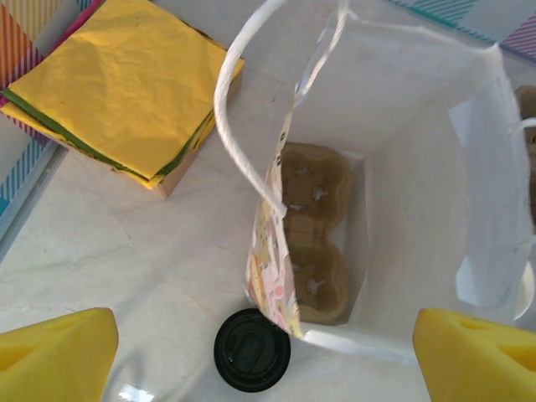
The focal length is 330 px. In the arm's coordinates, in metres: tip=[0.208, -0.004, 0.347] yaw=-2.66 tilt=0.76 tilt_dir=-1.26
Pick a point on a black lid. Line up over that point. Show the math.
Black lid: at (252, 347)
Going straight down, the gripper lands at: (221, 306)
Offset right in the picture ≈ 0.037 m
Offset up in the picture ≈ -0.046 m
Picture right, in the arm's axes = (cos(yaw), sin(yaw)) = (cos(-2.66), sin(-2.66)) = (-0.886, -0.463)
Picture up, in the arm's axes = (-sin(yaw), cos(yaw)) = (0.463, -0.886)
Move = offset right × picture right + offset up × picture up = 0.037 × (-0.886, -0.463) + (-0.046) × (0.463, -0.886) = (-0.054, 0.024) m
New position = tip + move = (0.208, -0.004) + (-0.054, 0.024) = (0.154, 0.020) m
Length of the move = √((-0.054)² + 0.024²) = 0.059 m
Lined up before moving (within 0.02 m)? 0.059 ≥ 0.02, so no
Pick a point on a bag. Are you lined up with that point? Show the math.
Bag: at (415, 105)
Going straight down, the gripper lands at: (221, 306)
Offset right in the picture ≈ 0.159 m
Offset up in the picture ≈ 0.174 m
Picture right, in the arm's axes = (cos(yaw), sin(yaw)) = (cos(-2.66), sin(-2.66)) = (-0.886, -0.463)
Picture up, in the arm's axes = (-sin(yaw), cos(yaw)) = (0.463, -0.886)
Move = offset right × picture right + offset up × picture up = 0.159 × (-0.886, -0.463) + 0.174 × (0.463, -0.886) = (-0.060, -0.228) m
New position = tip + move = (0.208, -0.004) + (-0.060, -0.228) = (0.148, -0.232) m
Length of the move = √((-0.060)² + (-0.228)²) = 0.236 m
Lined up (within 0.02 m)? 0.236 ≥ 0.02, so no
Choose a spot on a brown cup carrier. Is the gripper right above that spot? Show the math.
Brown cup carrier: at (315, 172)
Going straight down, the gripper lands at: (221, 306)
Offset right in the picture ≈ 0.118 m
Offset up in the picture ≈ 0.174 m
Picture right, in the arm's axes = (cos(yaw), sin(yaw)) = (cos(-2.66), sin(-2.66)) = (-0.886, -0.463)
Picture up, in the arm's axes = (-sin(yaw), cos(yaw)) = (0.463, -0.886)
Move = offset right × picture right + offset up × picture up = 0.118 × (-0.886, -0.463) + 0.174 × (0.463, -0.886) = (-0.024, -0.209) m
New position = tip + move = (0.208, -0.004) + (-0.024, -0.209) = (0.184, -0.213) m
Length of the move = √((-0.024)² + (-0.209)²) = 0.210 m
Lined up (within 0.02 m)? 0.210 ≥ 0.02, so no
